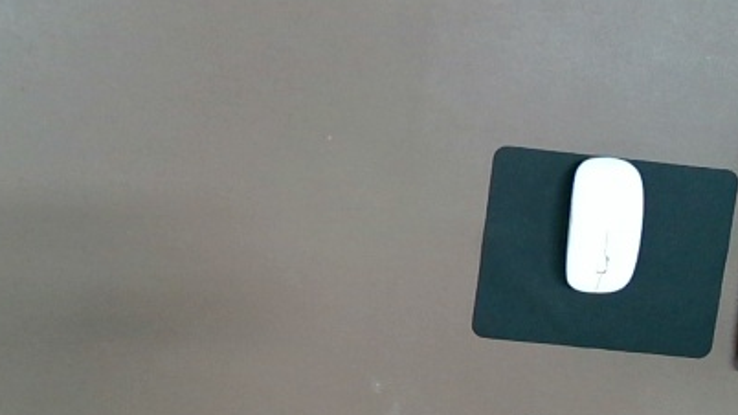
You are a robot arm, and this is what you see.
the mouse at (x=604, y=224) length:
11 cm.
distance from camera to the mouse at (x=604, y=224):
57 cm.
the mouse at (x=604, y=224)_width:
6 cm.
